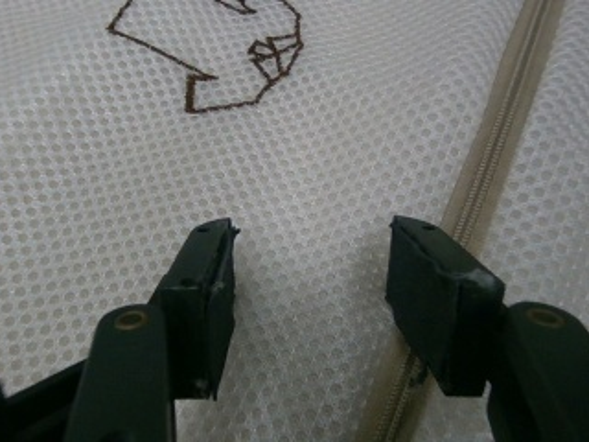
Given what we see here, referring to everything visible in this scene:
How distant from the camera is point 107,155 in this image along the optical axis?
0.131 m

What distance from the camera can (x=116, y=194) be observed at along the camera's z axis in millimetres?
126

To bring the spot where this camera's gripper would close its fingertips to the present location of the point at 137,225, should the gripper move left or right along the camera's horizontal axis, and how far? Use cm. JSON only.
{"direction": "left", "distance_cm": 5.5}

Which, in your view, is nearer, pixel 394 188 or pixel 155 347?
pixel 155 347

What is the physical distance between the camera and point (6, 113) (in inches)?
5.33

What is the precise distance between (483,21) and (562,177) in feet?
0.258

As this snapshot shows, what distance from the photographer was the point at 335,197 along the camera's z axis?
0.127 m

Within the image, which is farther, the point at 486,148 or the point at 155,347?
the point at 486,148

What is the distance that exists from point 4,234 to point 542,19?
8.05 inches

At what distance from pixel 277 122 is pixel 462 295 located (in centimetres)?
9.6

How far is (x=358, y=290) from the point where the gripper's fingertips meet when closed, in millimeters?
17

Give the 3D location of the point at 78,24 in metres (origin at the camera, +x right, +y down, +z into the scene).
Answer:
(-0.088, -0.080, 0.159)

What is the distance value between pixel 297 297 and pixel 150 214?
54 mm

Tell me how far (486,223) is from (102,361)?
10.5 cm

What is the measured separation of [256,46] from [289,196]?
0.070 metres

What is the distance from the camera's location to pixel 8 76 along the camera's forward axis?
0.499 feet

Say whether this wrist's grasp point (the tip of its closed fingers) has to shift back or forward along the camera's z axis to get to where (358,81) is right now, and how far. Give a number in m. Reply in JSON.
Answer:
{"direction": "forward", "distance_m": 0.037}

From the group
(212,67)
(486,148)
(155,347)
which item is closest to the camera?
(155,347)

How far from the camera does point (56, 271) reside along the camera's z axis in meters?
0.111

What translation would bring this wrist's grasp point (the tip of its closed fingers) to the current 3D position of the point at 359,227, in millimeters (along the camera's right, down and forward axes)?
(14, -6, 7)

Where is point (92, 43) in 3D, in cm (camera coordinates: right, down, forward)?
(-7.7, -6.8, 14.9)

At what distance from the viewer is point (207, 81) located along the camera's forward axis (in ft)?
0.501

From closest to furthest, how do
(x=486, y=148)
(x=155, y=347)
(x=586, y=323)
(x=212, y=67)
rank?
1. (x=155, y=347)
2. (x=586, y=323)
3. (x=486, y=148)
4. (x=212, y=67)

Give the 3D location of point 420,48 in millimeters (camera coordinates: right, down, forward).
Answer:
(49, -68, 158)

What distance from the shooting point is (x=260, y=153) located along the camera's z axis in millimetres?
137

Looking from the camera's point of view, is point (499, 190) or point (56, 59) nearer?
point (499, 190)

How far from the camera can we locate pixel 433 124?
133 mm
